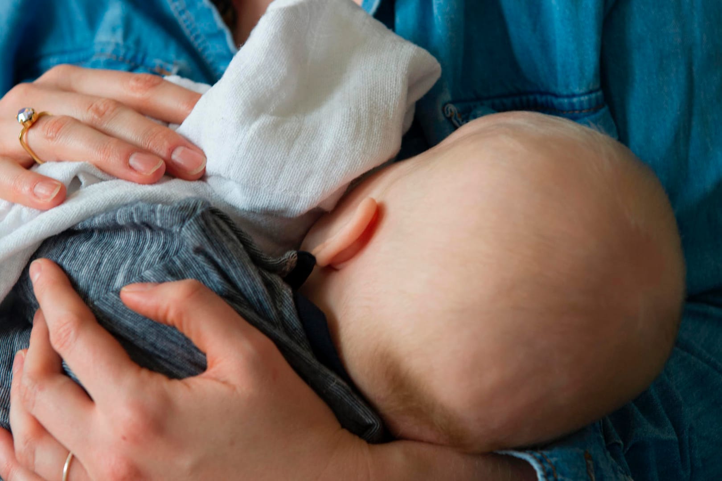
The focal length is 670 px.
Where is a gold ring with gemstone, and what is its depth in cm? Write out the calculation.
Pixel: (26, 124)
Edges: (28, 107), (32, 159)
Size in the image = √((32 − 28)² + (159 − 107)²) = 52 px
Physical size ≈ 2.1 cm
Depth = focal length × physical size / size in the image = 670 × 2.1 / 52 = 27.1 cm
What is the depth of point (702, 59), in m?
0.272
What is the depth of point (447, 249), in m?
0.198
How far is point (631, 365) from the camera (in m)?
0.201
